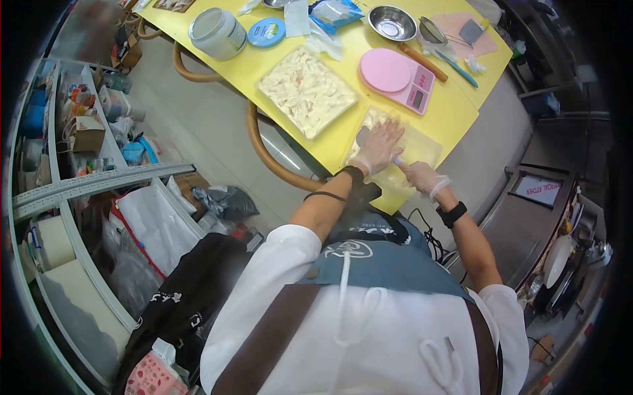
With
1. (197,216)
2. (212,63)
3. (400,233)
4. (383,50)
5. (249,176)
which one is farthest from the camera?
(249,176)

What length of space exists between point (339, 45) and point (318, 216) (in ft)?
1.595

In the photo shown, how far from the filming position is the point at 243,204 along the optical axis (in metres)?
1.305

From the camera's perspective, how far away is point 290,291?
0.176 metres

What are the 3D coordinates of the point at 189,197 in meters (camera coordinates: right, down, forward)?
(-0.791, 0.001, 1.143)

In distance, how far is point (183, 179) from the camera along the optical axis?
1.208m

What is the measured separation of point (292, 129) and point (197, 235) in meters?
0.808

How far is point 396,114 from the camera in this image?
46.0cm

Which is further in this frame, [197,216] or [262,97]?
[197,216]

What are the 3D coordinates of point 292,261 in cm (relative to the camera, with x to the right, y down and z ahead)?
(-2.3, 7.4, 22.5)

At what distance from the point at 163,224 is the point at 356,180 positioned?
98.3 cm

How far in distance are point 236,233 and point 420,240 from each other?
1196 millimetres

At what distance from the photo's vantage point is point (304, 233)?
0.278m

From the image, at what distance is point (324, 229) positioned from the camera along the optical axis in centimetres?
34.2

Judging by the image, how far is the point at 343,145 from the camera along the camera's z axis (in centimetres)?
52.6

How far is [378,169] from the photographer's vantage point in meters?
0.455

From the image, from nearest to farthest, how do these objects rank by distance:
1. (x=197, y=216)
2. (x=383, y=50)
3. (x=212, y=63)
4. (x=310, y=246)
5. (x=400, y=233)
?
(x=310, y=246) → (x=400, y=233) → (x=383, y=50) → (x=212, y=63) → (x=197, y=216)

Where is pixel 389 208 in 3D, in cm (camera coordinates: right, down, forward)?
(21.7, 3.2, 53.5)

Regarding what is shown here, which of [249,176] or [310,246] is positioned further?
[249,176]

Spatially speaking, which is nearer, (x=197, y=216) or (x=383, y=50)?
(x=383, y=50)

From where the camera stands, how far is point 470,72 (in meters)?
0.426

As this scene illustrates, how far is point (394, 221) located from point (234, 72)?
2.009ft

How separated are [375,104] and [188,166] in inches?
55.70
